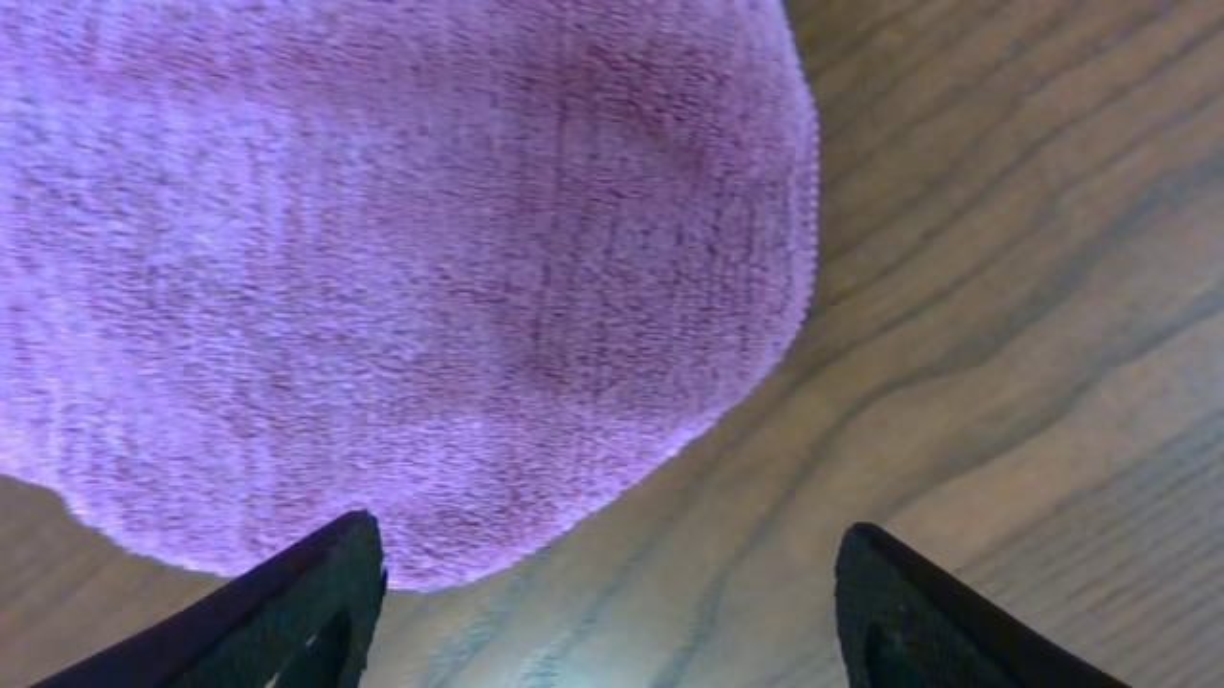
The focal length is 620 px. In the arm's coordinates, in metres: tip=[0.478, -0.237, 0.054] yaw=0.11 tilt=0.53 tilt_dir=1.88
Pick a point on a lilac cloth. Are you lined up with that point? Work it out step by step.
Lilac cloth: at (410, 228)
Going straight down, the gripper lands at: (635, 500)
Offset right in the image ≈ -0.045 m
Offset up in the image ≈ 0.062 m
Image right, in the arm's axes = (cos(yaw), sin(yaw)) = (cos(0.11), sin(0.11)) = (0.994, 0.110)
Image up, in the arm's axes = (-sin(yaw), cos(yaw)) = (-0.110, 0.994)
Move = offset right × image right + offset up × image up = -0.045 × (0.994, 0.110) + 0.062 × (-0.110, 0.994) = (-0.052, 0.057) m
Target = tip + move = (0.478, -0.237) + (-0.052, 0.057) = (0.426, -0.180) m
Length of the move = √((-0.052)² + 0.057²) = 0.077 m
Lined up (within 0.02 m)? 0.077 ≥ 0.02, so no
